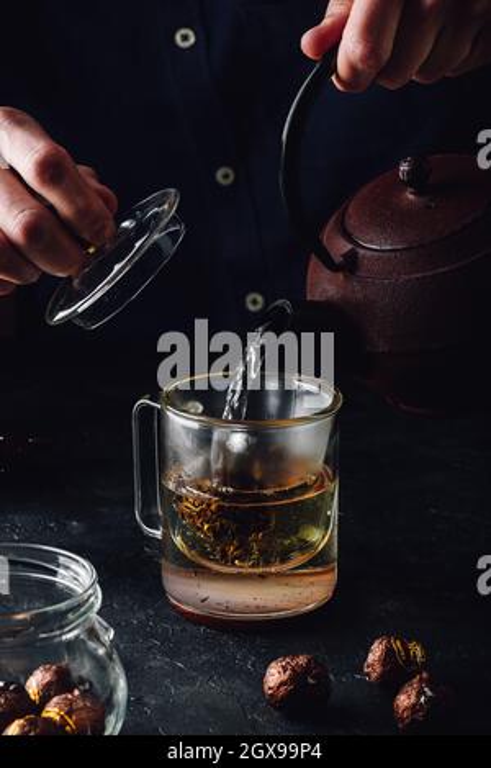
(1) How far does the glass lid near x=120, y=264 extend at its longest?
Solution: Around 87 millimeters
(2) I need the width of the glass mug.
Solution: Around 95 millimeters
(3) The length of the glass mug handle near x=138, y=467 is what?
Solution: Around 71 millimeters
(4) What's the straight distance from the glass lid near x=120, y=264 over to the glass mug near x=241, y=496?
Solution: Around 129 millimeters
